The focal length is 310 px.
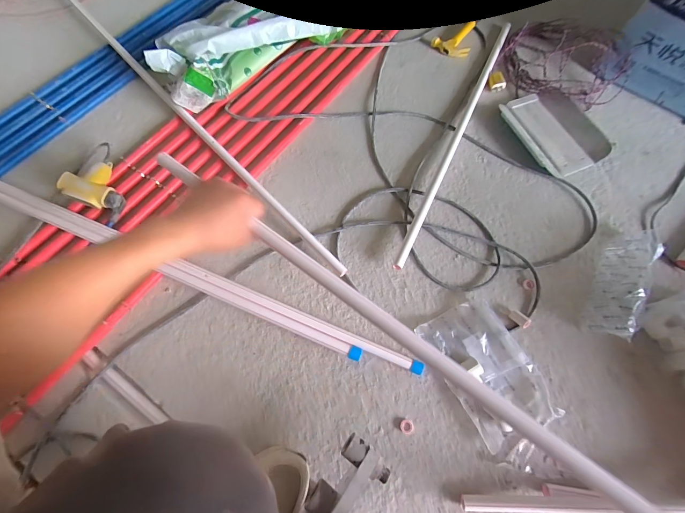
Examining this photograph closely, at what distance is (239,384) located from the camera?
548 mm

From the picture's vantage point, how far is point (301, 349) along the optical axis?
1.877ft

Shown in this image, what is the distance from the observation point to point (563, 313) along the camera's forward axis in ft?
2.007

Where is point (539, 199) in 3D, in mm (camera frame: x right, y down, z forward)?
(452, -132, 702)

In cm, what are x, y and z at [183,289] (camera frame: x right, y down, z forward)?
(-31.7, 6.5, 60.6)

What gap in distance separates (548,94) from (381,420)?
85.5cm

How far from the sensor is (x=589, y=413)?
55.6 centimetres

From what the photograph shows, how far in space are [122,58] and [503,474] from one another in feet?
4.179

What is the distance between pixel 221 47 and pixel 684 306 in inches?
43.52

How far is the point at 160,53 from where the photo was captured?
65.7cm

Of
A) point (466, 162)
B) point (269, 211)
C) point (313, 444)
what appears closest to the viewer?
point (313, 444)

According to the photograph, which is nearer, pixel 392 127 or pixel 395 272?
pixel 395 272

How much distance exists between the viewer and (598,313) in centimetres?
58.7

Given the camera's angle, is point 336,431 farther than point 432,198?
No

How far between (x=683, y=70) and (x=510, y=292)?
27.59 inches

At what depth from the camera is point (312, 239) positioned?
2.001 ft

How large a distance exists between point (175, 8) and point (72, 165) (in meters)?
0.575

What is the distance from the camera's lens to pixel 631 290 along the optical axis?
561 mm

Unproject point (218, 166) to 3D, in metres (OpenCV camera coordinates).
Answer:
(-0.284, -0.207, 0.693)

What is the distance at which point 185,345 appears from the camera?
22.38 inches

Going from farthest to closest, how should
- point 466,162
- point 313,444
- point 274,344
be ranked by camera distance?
1. point 466,162
2. point 274,344
3. point 313,444

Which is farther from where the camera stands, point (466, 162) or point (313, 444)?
point (466, 162)

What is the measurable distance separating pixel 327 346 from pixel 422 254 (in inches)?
10.77
